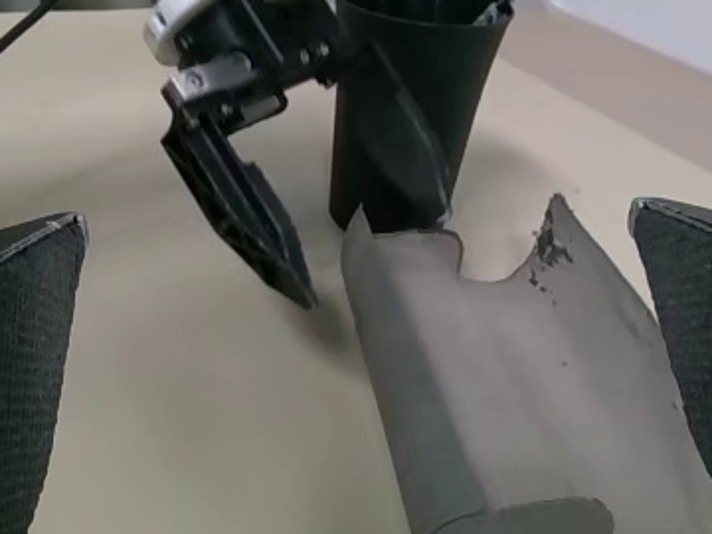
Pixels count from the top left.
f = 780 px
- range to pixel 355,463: 0.263 m
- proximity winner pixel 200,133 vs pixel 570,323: pixel 200,133
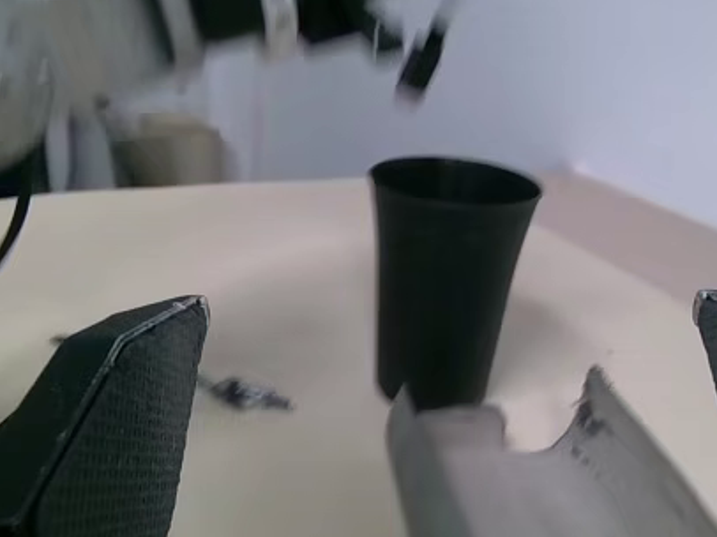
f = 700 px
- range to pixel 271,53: 0.279 m
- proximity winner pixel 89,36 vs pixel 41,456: pixel 41,456
